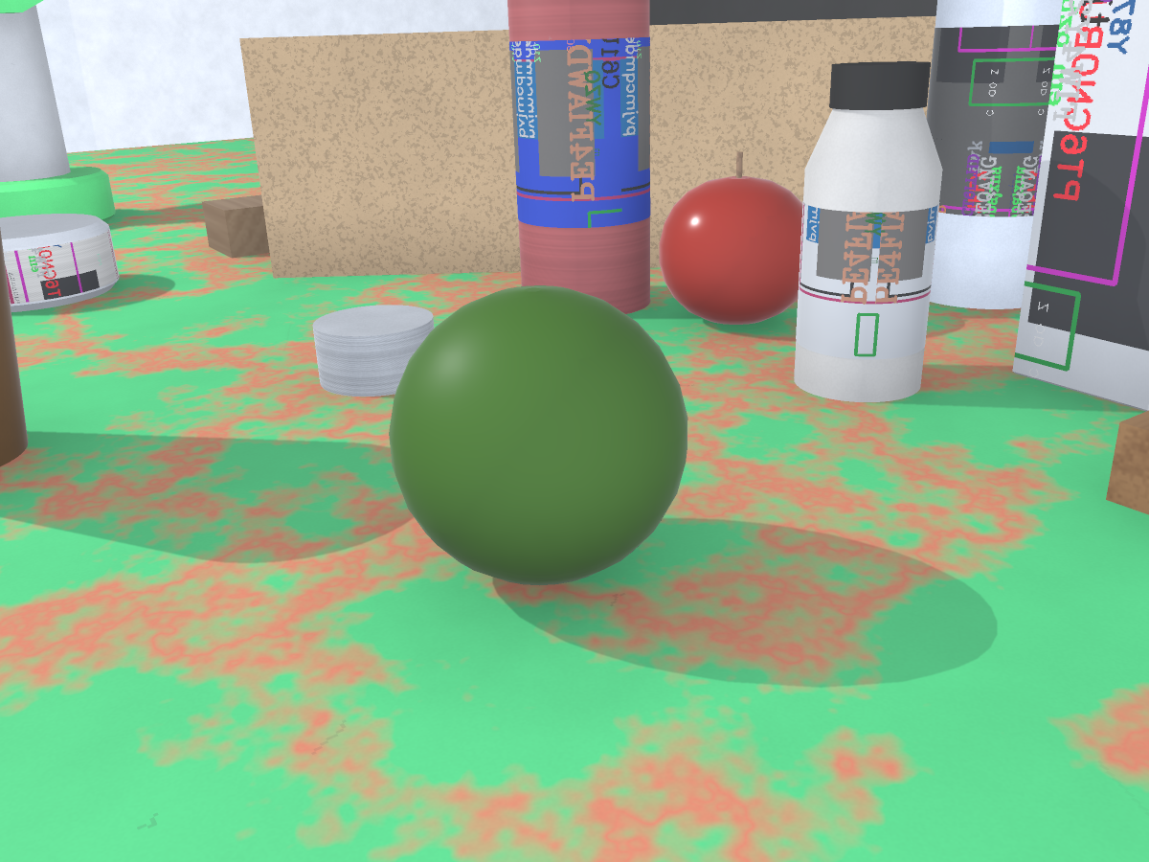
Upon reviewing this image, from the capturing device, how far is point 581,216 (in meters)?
0.430

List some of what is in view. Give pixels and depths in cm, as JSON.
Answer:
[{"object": "cylinder", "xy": [369, 347], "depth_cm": 35.2}, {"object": "bottle", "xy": [868, 237], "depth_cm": 31.8}]

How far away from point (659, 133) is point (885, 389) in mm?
232

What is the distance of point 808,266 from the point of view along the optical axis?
0.336 metres

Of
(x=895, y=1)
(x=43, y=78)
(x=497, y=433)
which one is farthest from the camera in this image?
(x=895, y=1)

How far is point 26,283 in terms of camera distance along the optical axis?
0.483m

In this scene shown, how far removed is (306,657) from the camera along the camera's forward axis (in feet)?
0.682

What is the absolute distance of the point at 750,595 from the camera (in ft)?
0.739

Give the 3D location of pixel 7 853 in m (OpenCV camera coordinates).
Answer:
(-0.090, 0.067, 0.159)

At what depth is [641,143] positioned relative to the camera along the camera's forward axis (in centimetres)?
43.2

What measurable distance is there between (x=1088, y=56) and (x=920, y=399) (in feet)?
0.383

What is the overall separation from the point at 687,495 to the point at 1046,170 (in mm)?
172

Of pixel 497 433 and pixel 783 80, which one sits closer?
pixel 497 433

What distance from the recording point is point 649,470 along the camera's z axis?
8.10 inches

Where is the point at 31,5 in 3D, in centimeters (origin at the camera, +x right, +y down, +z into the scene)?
(-35.2, -27.6, 65.5)

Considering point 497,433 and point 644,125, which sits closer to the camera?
point 497,433

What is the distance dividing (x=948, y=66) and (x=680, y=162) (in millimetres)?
141

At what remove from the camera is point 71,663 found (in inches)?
8.20
